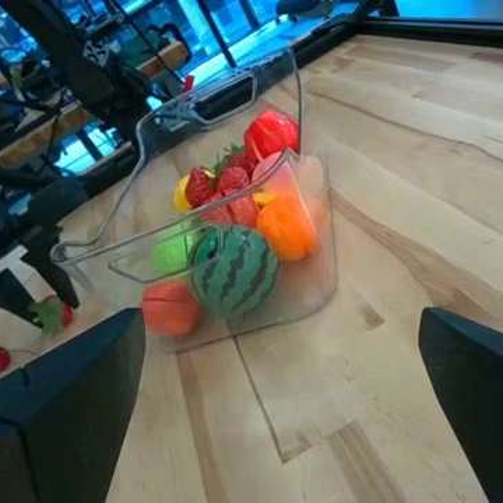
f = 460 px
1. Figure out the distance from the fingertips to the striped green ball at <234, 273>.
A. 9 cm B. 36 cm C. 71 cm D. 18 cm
D.
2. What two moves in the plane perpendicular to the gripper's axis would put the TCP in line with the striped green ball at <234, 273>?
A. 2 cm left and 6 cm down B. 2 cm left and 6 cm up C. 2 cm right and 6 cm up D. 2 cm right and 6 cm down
A.
